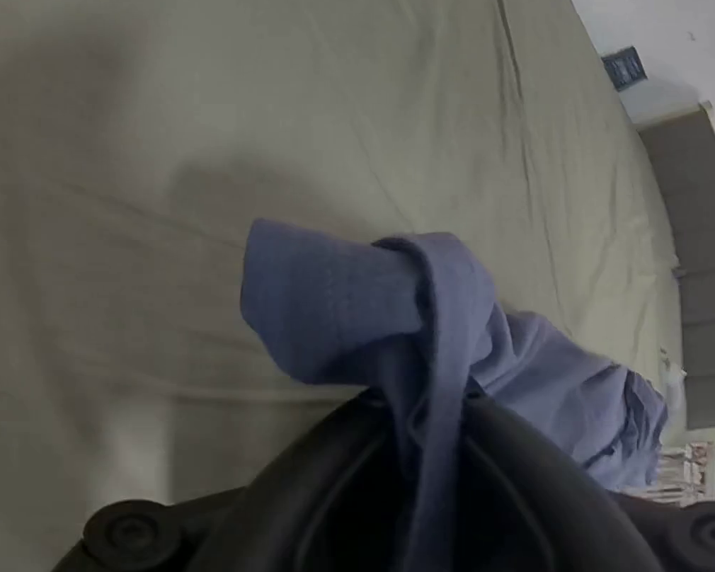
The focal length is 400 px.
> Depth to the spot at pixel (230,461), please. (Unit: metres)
0.136 m
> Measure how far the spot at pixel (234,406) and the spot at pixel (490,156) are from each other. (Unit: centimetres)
25.7 cm
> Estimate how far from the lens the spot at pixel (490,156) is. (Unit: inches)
11.5 in
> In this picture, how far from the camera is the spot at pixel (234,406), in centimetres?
14.0 cm
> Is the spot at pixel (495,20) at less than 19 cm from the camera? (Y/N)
N
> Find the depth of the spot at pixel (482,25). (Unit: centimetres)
30.7 cm
